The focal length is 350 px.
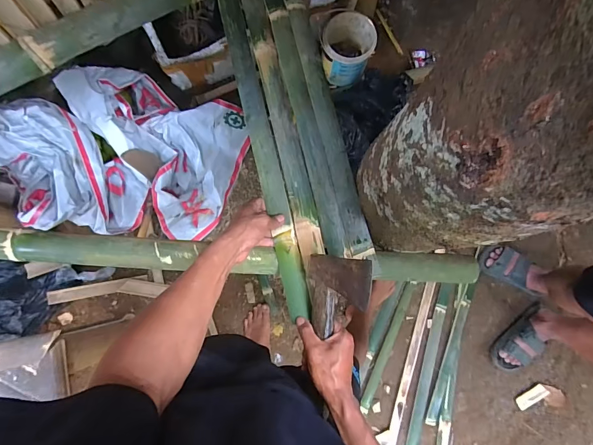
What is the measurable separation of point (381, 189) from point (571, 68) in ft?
0.98

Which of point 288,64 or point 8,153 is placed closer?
point 288,64

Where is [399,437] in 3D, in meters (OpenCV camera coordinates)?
(0.346, 0.726, 1.199)

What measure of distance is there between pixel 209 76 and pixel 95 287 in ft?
2.78

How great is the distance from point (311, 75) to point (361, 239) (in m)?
0.32

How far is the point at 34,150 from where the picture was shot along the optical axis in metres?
1.07

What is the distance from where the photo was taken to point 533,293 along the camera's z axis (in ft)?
4.07

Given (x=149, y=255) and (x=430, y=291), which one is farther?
(x=430, y=291)

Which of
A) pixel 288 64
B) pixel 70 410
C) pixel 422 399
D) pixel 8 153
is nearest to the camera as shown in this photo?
pixel 70 410

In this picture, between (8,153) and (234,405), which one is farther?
(8,153)

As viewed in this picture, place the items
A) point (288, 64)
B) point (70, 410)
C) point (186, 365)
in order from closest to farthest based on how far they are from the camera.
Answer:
point (70, 410) → point (186, 365) → point (288, 64)

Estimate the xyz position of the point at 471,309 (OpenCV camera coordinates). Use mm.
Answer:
(628, 312, 1282)

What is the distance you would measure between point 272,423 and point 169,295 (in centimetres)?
17.1

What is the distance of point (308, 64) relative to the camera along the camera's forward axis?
65.6cm

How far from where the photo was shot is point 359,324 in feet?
3.69

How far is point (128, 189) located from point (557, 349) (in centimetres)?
159.4

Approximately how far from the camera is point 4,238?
1.834ft

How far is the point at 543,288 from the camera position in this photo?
1.20 metres

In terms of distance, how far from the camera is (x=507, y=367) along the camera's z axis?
1222mm

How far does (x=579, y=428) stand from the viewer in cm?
120.6

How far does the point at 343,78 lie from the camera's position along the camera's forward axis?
1315mm

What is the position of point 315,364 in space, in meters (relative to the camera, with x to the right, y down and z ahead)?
(0.027, 0.199, 0.496)

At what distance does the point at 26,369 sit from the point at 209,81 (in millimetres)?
1036
